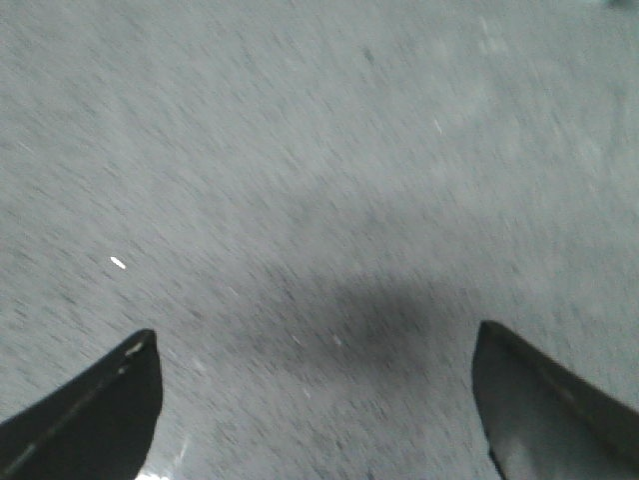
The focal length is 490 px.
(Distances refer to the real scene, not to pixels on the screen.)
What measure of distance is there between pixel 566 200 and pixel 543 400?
33.7 centimetres

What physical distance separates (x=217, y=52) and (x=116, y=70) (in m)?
0.07

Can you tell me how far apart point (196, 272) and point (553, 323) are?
9.87 inches

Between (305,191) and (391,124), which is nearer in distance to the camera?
(305,191)

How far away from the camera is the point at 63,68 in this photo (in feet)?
1.07

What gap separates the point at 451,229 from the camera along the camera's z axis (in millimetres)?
355

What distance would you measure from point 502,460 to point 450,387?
0.23m

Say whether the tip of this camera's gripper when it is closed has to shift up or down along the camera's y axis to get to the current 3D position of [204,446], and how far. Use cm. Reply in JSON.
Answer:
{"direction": "down", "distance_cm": 9.3}

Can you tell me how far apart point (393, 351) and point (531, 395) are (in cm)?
23.7

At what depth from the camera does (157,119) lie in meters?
0.33

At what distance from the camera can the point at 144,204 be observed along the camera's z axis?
313mm

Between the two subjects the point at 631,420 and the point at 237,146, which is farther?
the point at 237,146

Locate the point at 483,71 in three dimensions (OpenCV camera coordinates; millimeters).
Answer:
(135, -126, 398)

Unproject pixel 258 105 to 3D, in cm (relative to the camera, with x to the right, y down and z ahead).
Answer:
(-4.1, -8.7, 34.9)

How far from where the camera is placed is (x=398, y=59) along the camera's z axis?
385 millimetres

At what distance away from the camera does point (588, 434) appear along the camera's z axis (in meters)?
0.07

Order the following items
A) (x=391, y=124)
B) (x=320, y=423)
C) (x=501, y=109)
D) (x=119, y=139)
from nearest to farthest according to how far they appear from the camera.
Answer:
(x=320, y=423), (x=119, y=139), (x=391, y=124), (x=501, y=109)

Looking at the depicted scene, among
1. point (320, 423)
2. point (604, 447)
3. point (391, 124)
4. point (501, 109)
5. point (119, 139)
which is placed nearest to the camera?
point (604, 447)

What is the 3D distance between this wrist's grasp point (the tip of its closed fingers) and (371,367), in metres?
0.21

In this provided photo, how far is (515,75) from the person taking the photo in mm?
404

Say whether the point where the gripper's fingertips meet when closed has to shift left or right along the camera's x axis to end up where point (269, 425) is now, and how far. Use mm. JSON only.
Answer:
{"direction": "left", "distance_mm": 31}

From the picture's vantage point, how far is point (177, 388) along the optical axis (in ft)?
0.95

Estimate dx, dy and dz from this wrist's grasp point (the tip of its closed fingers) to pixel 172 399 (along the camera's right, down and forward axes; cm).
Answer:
(-8.7, 6.7, 17.1)

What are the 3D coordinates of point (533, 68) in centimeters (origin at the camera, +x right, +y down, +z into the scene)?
(18.0, -13.2, 41.0)

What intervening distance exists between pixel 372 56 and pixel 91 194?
0.743ft

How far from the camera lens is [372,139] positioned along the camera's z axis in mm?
361

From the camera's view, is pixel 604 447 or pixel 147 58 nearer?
pixel 604 447
